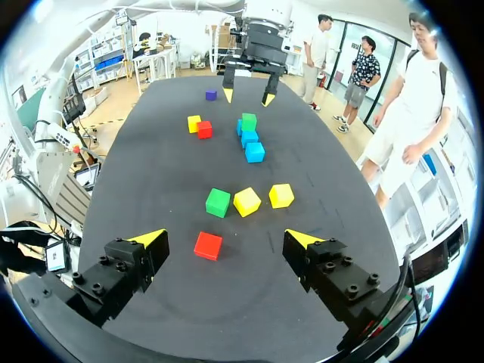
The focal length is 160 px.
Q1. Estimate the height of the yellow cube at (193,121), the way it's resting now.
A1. 3 cm.

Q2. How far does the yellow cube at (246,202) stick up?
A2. 3 cm.

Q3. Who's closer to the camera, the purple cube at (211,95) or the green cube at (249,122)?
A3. The green cube.

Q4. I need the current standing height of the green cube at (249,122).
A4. 6 cm.

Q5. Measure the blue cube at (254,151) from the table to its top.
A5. 3 cm.

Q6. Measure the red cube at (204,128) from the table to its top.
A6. 3 cm.

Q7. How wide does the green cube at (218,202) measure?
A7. 3 cm.

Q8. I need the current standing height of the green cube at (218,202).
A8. 3 cm.

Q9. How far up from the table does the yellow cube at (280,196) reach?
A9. 3 cm.

